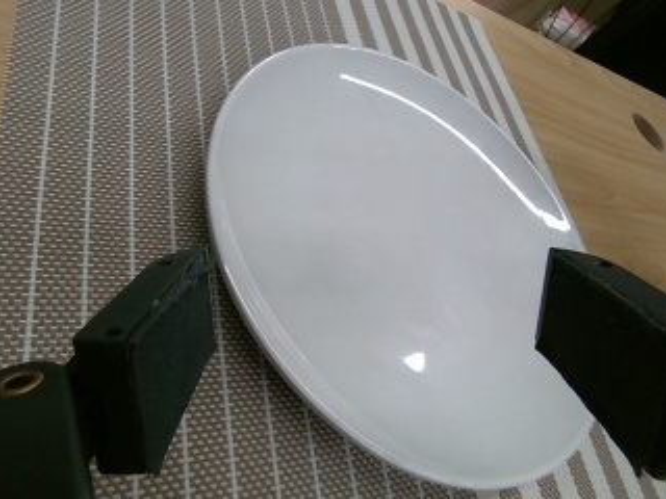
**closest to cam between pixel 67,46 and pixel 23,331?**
Pixel 23,331

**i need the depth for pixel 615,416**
7.7 centimeters

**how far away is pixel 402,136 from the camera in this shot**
23.9 centimeters

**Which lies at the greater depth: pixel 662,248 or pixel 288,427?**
Pixel 662,248

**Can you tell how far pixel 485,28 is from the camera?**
37.0 centimeters

